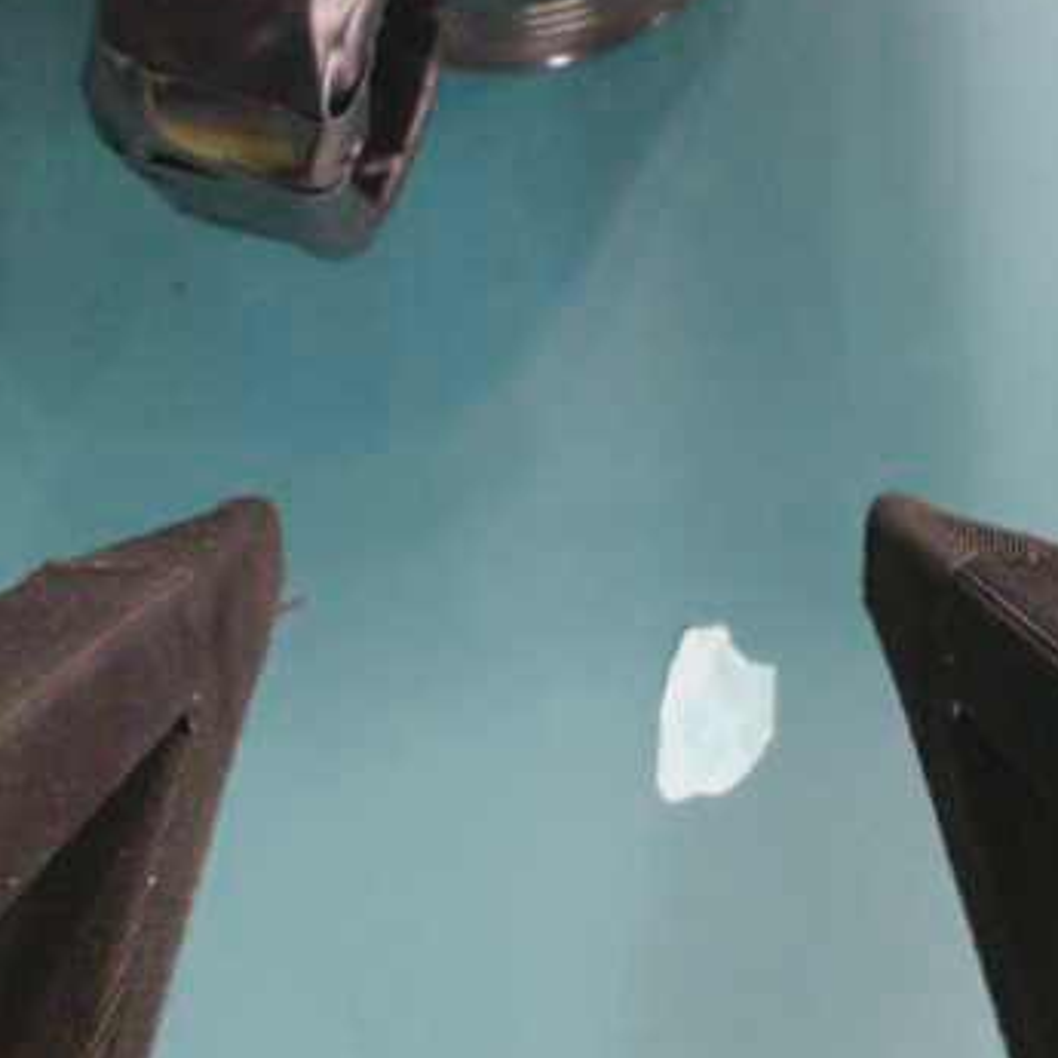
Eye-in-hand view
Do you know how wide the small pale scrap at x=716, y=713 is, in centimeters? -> 1.2 centimeters.
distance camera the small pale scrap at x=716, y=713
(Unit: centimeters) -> 20.3 centimeters.
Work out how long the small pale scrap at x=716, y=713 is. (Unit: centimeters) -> 1.8 centimeters.
